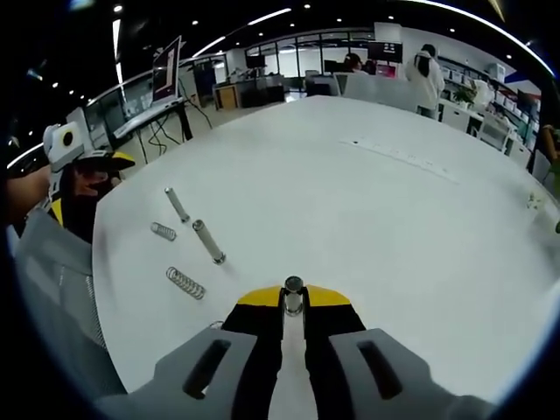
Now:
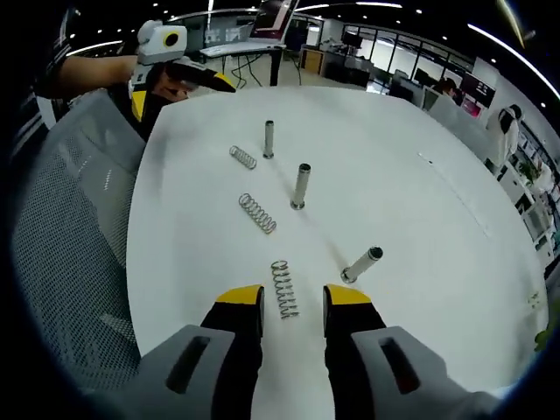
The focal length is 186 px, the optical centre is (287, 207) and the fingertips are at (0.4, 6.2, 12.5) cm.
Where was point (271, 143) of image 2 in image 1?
[181, 207]
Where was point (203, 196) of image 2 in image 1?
[142, 282]
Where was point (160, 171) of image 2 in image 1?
[108, 270]
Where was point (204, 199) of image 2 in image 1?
[143, 284]
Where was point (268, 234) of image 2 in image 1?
[200, 300]
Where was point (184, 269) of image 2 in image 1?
[150, 352]
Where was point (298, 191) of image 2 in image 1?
[208, 246]
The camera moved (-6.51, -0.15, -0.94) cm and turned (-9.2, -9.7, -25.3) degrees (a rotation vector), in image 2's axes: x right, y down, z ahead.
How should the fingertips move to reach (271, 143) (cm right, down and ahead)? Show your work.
Match in image 1: (181, 207)
Lens distortion: too large to triangulate
Estimated depth ≈ 25.5 cm
Right of the camera ≈ -2.3 cm
Down from the camera ≈ -9.3 cm
Offset = (right, down, depth) - fingertips = (-2.3, -9.3, 25.5) - (0.4, 6.2, 12.5) = (-2.7, -15.5, 13.0) cm
Between the fingers? no
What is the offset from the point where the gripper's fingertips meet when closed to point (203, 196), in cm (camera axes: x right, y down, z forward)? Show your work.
Match in image 1: (142, 282)
Lens distortion: too large to triangulate
Estimated depth ≈ 21.3 cm
Right of the camera ≈ -10.5 cm
Down from the camera ≈ -1.4 cm
Offset = (right, down, depth) - fingertips = (-10.5, -1.4, 21.3) - (0.4, 6.2, 12.5) = (-10.9, -7.6, 8.8) cm
Between the fingers? no
